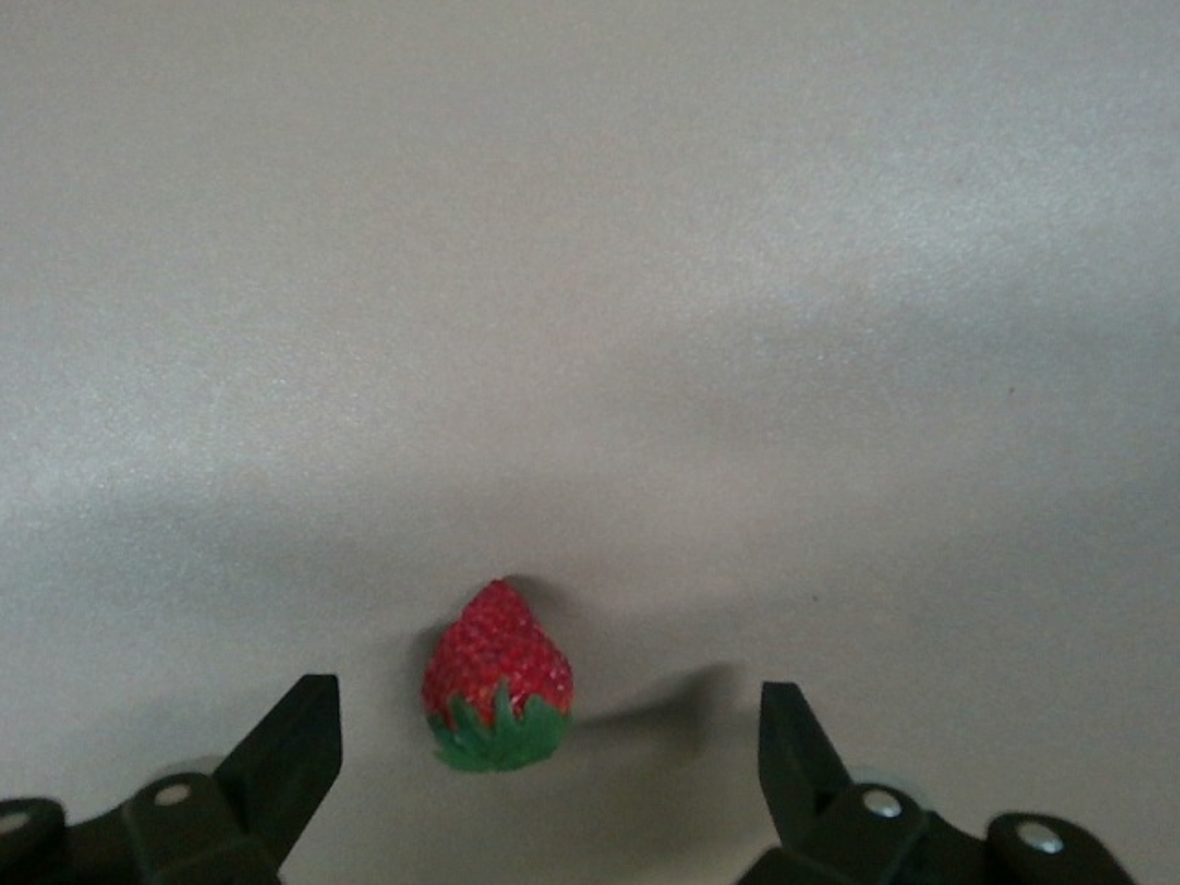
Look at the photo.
| the small red strawberry located at x=498, y=686 width (m) | 0.030 |
| the small red strawberry located at x=498, y=686 range from camera (m) | 0.144 |
